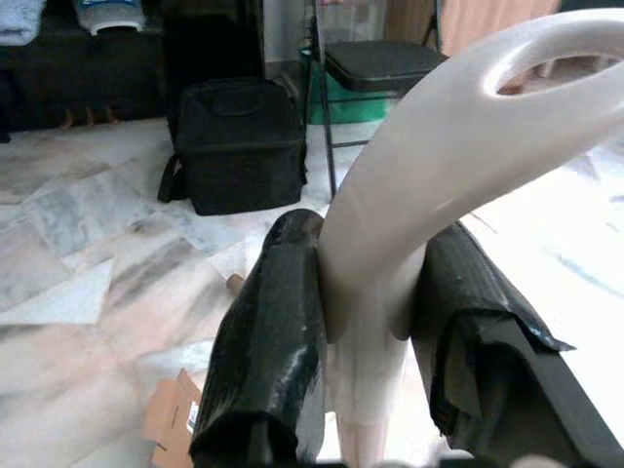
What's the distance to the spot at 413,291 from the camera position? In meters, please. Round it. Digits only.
0.07
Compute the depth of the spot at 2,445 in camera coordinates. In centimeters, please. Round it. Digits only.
74
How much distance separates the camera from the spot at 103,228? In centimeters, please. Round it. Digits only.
113
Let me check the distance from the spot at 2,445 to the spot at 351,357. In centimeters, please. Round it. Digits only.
96
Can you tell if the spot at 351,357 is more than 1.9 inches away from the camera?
yep
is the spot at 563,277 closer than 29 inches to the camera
nope
